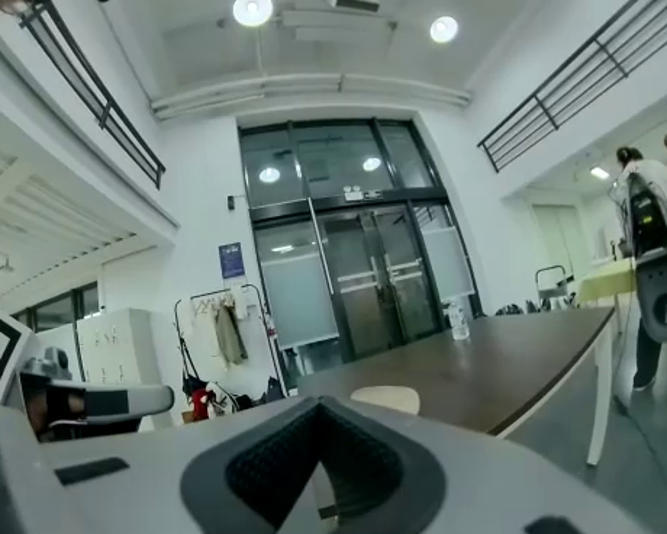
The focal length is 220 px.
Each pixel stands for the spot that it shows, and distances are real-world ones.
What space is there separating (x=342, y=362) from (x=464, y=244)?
9.613 feet

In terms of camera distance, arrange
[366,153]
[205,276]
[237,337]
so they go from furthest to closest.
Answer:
1. [366,153]
2. [205,276]
3. [237,337]

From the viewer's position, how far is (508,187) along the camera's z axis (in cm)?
343.5

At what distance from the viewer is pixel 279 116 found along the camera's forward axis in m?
3.593

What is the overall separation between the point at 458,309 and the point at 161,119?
4.863 metres

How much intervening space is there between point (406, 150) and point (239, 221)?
11.681ft

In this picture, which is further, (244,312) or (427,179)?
(427,179)

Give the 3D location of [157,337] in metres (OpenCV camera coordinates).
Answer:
(-2.354, 0.889, 2.306)

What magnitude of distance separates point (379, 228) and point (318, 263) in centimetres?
114.9

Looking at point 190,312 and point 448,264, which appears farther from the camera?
point 448,264

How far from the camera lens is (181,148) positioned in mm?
3018

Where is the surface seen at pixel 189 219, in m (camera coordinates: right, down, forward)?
(-2.041, -0.720, 2.759)

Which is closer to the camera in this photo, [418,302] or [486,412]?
[486,412]

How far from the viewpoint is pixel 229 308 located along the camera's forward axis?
223.3 cm

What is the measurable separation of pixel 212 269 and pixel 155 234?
33.66 inches

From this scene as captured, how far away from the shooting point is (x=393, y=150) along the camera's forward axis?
4151 mm

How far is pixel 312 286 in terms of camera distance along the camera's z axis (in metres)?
3.152

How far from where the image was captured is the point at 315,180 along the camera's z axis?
3.629 m

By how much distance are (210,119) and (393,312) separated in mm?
4531

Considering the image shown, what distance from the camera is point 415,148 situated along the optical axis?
14.009 feet

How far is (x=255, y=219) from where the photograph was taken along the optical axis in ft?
10.249

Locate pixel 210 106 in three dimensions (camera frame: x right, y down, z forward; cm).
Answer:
(-198.8, -276.3, 299.1)

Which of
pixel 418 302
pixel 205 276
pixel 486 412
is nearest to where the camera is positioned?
pixel 486 412
